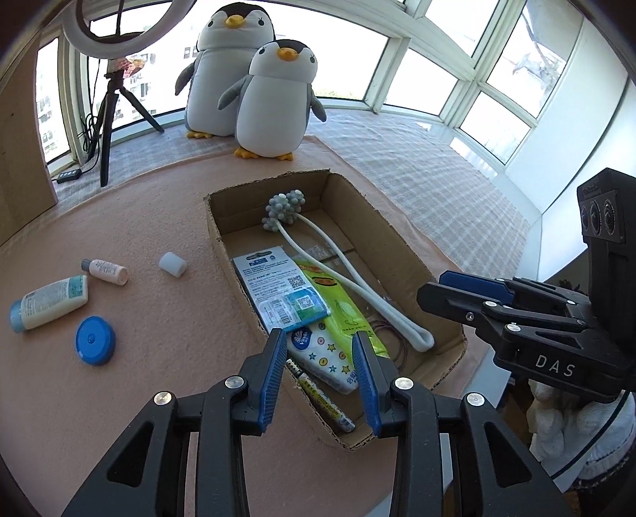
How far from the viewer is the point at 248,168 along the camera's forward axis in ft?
1.185

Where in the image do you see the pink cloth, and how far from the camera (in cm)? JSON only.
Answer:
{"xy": [167, 350], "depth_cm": 18.8}

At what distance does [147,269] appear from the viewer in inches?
8.83

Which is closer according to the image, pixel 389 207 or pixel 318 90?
pixel 389 207

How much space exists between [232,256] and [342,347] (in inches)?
6.05

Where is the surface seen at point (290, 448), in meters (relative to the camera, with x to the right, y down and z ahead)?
(-0.025, 0.153, 0.171)

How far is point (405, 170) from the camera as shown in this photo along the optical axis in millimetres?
516

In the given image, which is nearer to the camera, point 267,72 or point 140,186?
point 267,72

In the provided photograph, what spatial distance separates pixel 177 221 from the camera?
0.270 m

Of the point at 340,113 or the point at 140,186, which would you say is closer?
the point at 140,186

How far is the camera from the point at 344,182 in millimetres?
292

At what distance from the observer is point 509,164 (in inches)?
38.40

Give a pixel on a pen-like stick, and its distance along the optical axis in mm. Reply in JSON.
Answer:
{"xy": [322, 397], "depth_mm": 185}

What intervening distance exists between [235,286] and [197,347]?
7.0 cm

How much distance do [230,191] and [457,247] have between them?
388mm

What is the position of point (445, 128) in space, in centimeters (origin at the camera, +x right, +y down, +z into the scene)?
(67.9, -77.3, 103.8)

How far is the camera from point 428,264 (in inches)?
13.48

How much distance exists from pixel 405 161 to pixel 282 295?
1.679 ft

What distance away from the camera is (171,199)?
28.7 centimetres
